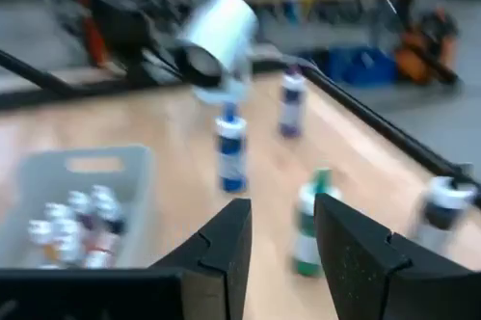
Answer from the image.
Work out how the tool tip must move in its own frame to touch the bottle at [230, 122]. left by 1.4 inches / down by 1.3 inches / forward by 9.0 inches
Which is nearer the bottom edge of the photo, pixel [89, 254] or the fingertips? pixel [89, 254]
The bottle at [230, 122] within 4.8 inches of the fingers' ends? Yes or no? no
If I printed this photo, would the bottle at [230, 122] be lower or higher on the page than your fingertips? higher
